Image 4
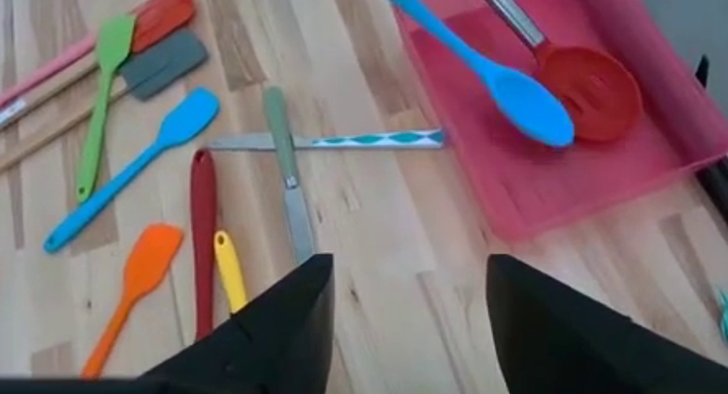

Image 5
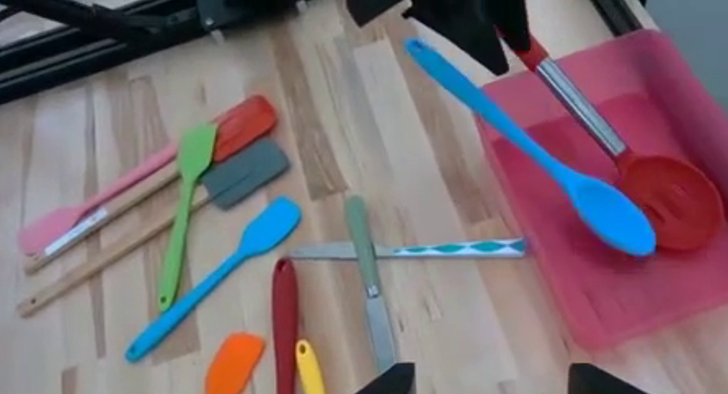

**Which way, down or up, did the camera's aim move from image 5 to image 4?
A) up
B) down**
B

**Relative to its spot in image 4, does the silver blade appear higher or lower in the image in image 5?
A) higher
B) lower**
B

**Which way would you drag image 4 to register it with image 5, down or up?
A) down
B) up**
A

